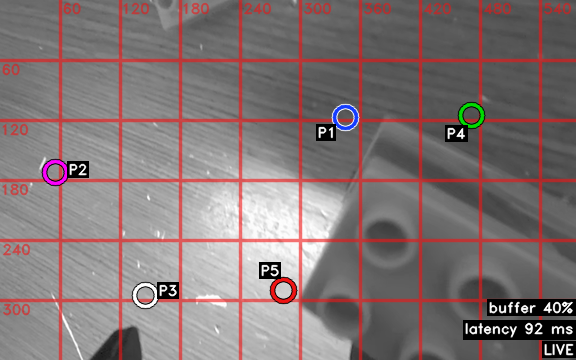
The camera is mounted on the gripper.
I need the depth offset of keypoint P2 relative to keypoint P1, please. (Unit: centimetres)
5.6 cm

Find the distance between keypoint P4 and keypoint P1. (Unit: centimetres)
3.9 cm

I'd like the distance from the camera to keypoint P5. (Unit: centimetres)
15.9 cm

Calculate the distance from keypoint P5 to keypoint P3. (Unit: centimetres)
7.7 cm

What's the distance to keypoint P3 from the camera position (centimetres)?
18.7 cm

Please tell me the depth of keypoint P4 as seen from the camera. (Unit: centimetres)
11.8 cm

